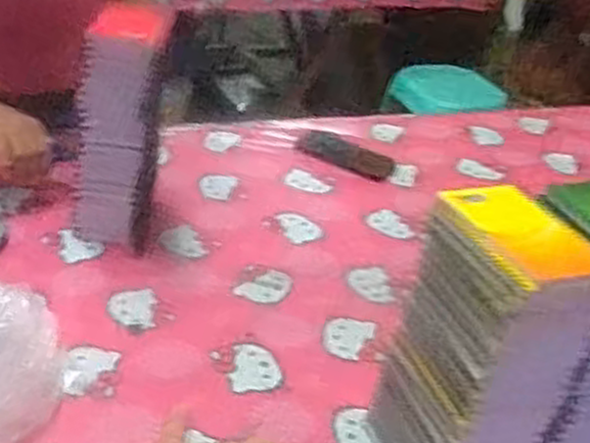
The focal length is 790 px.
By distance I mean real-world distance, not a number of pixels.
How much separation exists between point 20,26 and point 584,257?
1.066 meters

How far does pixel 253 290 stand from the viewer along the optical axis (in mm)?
1036

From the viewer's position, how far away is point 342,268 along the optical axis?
1121 millimetres

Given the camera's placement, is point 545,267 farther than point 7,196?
No

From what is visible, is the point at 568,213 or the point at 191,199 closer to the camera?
the point at 568,213

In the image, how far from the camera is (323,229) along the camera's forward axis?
3.926ft

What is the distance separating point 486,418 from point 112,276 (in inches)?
20.47

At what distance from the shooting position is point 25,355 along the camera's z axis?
0.756m

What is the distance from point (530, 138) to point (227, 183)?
26.72 inches

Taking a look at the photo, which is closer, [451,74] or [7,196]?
[7,196]

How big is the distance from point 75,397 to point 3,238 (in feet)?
1.009

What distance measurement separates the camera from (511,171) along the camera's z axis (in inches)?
58.14

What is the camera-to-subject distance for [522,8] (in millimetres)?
2726

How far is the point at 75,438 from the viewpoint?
77.5 centimetres

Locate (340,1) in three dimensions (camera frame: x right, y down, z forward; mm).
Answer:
(145, -739, 2712)

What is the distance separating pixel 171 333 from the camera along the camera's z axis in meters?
0.935

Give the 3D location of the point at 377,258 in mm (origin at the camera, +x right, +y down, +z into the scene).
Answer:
(115, 53, 1159)

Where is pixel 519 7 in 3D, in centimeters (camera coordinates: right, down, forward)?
(72.3, -70.1, 273.7)

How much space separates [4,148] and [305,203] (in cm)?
47.5

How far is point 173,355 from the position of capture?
0.905m

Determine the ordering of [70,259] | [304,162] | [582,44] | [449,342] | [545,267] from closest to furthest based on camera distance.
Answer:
[545,267]
[449,342]
[70,259]
[304,162]
[582,44]

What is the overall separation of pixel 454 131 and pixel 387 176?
286 mm

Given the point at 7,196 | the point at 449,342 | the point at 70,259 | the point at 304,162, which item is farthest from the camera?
the point at 304,162
